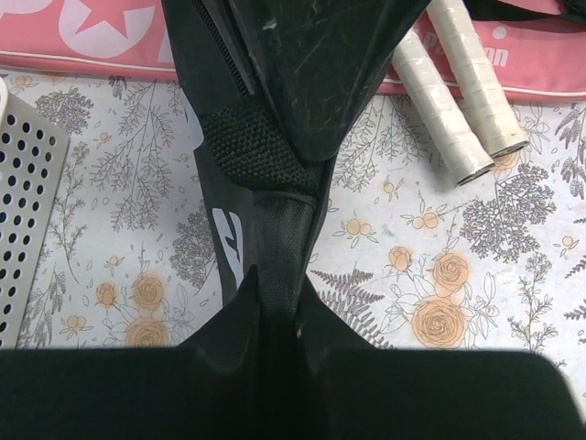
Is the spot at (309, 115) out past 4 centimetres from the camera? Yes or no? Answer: yes
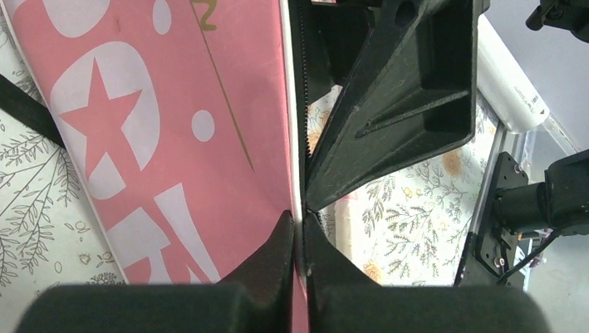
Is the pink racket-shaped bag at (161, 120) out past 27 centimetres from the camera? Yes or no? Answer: no
